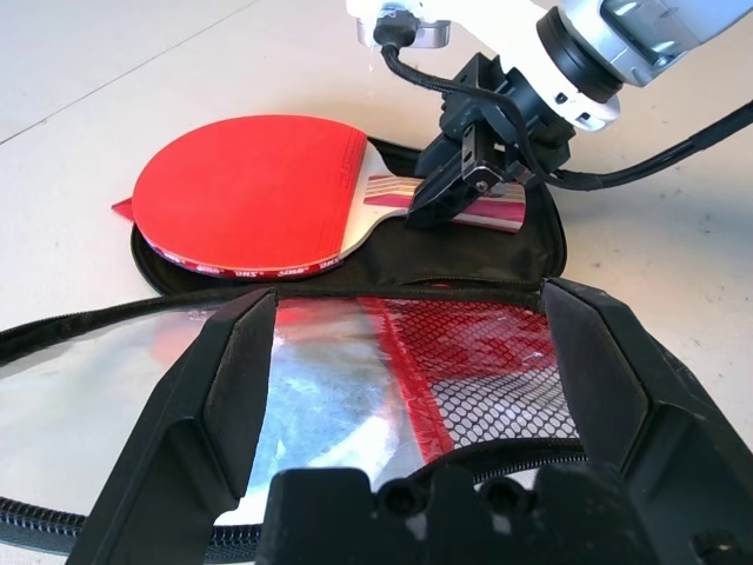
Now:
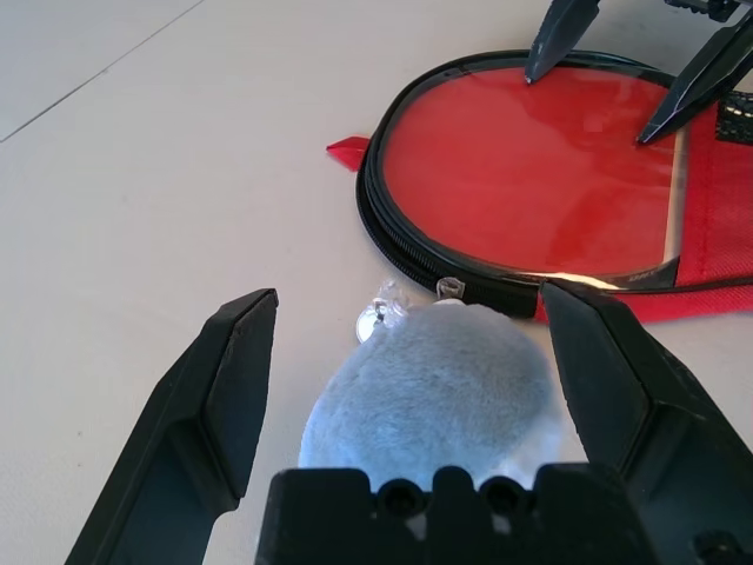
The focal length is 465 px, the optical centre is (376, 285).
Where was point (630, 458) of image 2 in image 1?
on the gripper
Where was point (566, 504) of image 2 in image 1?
on the gripper
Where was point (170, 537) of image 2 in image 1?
on the gripper
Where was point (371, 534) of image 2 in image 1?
on the gripper
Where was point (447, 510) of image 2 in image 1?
on the gripper
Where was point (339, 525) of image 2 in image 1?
on the gripper
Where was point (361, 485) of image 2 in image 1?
on the gripper
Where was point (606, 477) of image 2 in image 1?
on the gripper
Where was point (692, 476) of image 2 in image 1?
on the gripper
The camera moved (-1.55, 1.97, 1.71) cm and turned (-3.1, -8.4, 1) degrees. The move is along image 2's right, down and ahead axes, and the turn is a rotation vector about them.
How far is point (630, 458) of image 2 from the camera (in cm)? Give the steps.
Match in image 1: it moves with the camera, so can't triangulate
Estimated depth ≈ 8.0 cm
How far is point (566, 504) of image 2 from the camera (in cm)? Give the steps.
Match in image 1: it moves with the camera, so can't triangulate
Estimated depth ≈ 5.9 cm
